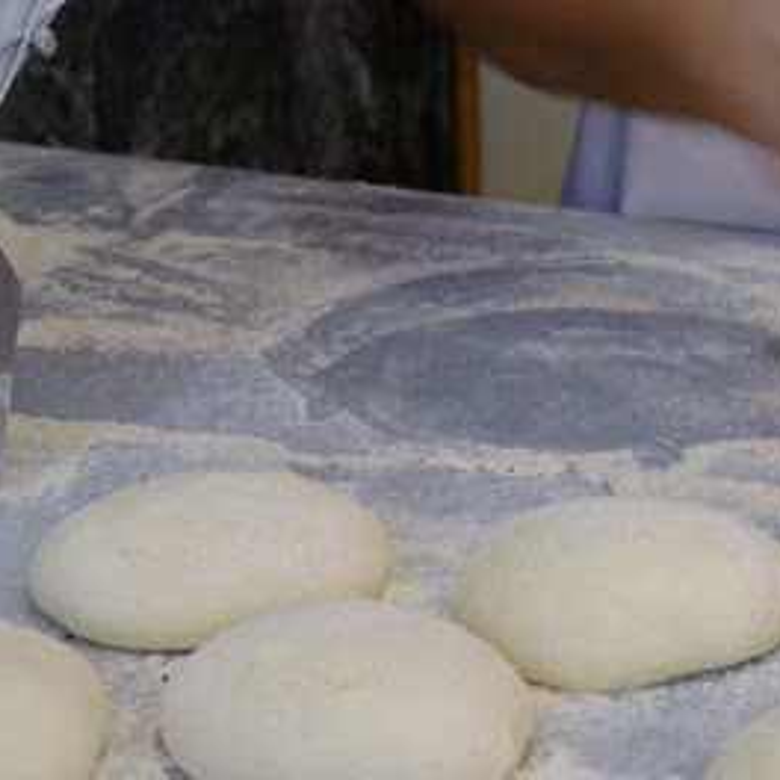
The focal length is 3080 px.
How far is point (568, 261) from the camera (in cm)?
149.0
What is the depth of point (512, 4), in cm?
134.6
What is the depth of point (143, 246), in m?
1.481
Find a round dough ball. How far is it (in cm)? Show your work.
Pixel: (205, 556)
Edge pixels: (31, 580), (382, 533)
Span in pixels = √((382 - 31)² + (580 - 533)²) = 354 px
Real span ≈ 13.2 cm
Distance from the camera = focal length × real span / span in pixels = 3080 × 13.2 / 354 = 114.8 cm
